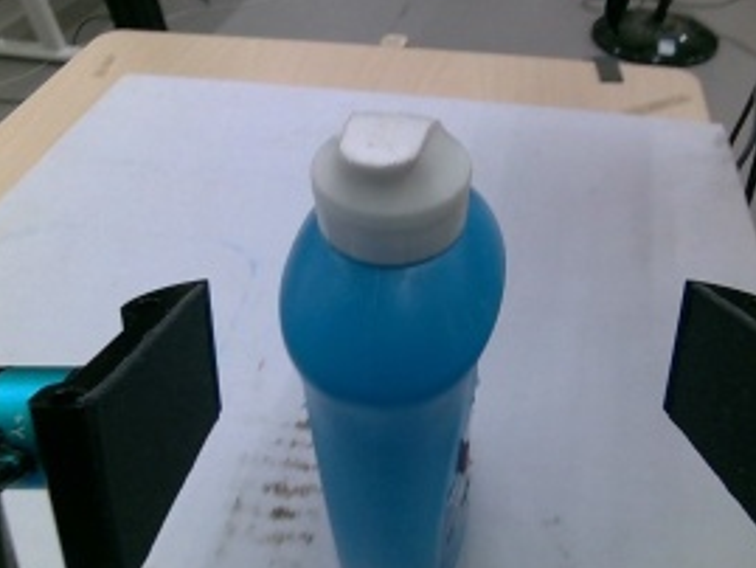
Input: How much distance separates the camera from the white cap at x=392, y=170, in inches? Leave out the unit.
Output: 4
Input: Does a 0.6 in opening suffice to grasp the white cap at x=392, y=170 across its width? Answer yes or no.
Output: no
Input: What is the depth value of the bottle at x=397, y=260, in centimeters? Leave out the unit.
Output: 12
